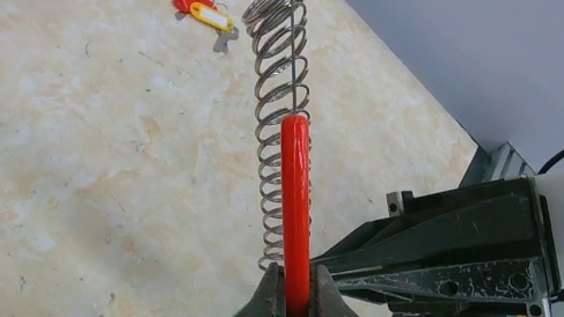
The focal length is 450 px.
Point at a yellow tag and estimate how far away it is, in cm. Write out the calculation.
Position in the image: (203, 14)
Edge pixels: (190, 6), (232, 27)
Size in pixels = √((232 − 190)² + (27 − 6)²) = 47 px
True size ≈ 4.8 cm
Depth = focal length × true size / size in pixels = 450 × 4.8 / 47 = 46.0 cm
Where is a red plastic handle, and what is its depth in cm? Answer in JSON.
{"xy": [295, 127], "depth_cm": 10.1}
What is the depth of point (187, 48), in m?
0.446
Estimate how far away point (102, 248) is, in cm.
31.3
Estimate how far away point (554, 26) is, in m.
0.619
